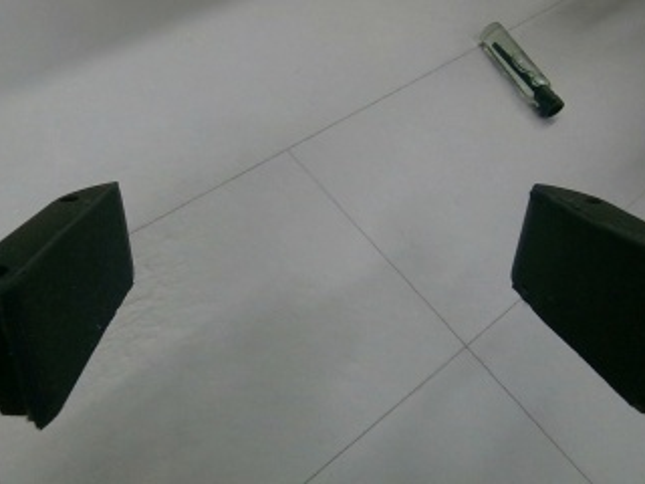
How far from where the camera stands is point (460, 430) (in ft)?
0.405

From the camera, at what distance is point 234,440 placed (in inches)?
4.56

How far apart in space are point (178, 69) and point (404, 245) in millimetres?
119

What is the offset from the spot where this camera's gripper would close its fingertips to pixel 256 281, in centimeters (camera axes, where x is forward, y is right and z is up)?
(3.1, -1.9, -1.7)

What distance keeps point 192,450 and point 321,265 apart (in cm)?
6.6

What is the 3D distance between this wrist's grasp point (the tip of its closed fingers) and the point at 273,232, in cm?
4.3

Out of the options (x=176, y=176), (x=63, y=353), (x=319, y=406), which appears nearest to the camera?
(x=63, y=353)

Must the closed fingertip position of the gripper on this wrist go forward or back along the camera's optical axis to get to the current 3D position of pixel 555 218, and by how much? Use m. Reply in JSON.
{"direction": "back", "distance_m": 0.029}

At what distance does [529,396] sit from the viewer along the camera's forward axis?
13.0 centimetres

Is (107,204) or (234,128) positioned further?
(234,128)

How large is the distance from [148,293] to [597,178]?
0.170 meters

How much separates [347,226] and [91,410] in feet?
0.313

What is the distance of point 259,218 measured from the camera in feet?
0.492

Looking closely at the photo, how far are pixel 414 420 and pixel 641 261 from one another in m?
0.078

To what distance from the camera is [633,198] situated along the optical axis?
0.170m

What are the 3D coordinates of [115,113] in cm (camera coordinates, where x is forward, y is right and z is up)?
(16.7, -8.1, 5.0)

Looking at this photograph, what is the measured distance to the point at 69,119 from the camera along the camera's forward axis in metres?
0.163

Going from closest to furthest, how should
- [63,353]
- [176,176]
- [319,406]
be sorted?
[63,353], [319,406], [176,176]

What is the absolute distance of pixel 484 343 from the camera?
0.448ft

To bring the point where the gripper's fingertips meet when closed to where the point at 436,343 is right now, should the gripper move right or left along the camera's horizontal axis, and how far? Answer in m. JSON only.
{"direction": "right", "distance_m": 0.037}

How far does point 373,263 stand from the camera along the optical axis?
146 millimetres

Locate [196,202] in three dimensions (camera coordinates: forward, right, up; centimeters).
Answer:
(15.0, -4.4, 1.4)

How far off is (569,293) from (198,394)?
0.094 meters

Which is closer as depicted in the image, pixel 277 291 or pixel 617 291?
pixel 617 291

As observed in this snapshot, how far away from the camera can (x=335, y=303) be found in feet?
0.453

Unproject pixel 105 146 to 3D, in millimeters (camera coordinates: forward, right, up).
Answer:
(158, -81, 36)
